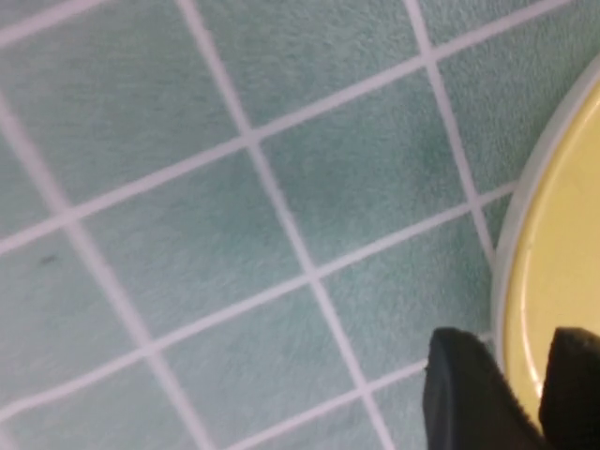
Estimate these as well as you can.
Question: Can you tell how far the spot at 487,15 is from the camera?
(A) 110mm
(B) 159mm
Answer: B

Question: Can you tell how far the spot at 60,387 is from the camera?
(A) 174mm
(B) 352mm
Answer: A

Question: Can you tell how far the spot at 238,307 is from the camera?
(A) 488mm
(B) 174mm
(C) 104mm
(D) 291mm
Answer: B

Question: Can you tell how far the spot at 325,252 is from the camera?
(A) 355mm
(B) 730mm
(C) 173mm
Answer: C

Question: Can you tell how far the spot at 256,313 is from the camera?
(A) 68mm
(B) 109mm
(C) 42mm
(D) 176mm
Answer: D

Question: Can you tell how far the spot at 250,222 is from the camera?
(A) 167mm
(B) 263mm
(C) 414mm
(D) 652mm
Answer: A

